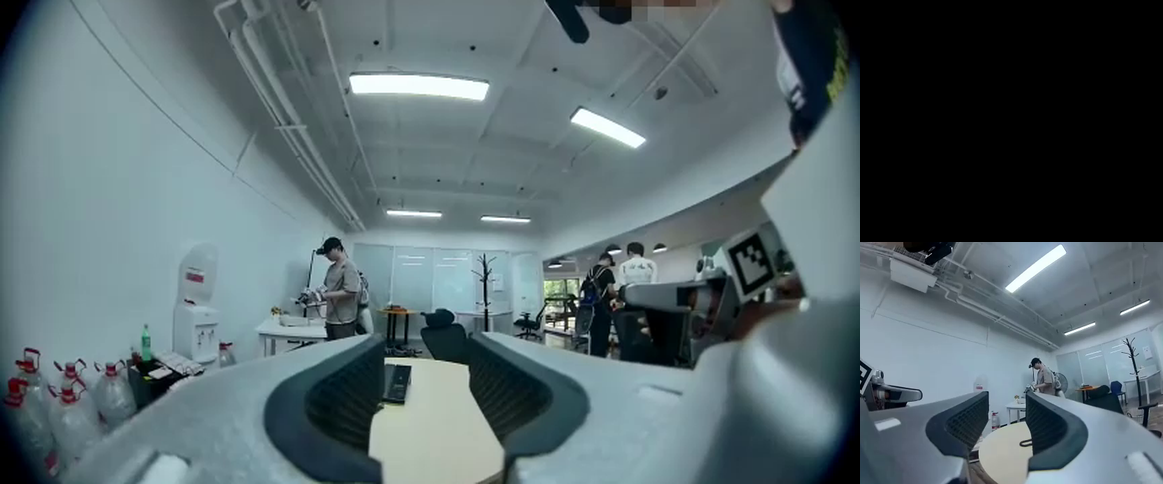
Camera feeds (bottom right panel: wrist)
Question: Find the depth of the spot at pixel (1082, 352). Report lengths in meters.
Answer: about 4.23 m

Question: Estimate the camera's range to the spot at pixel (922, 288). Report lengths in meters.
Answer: about 1.34 m

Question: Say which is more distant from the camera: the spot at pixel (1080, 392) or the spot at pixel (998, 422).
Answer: the spot at pixel (1080, 392)

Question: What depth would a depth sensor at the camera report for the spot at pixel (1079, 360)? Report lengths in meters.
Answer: about 4.29 m

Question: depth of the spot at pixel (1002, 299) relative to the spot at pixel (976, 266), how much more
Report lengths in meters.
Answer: about 0.99 m

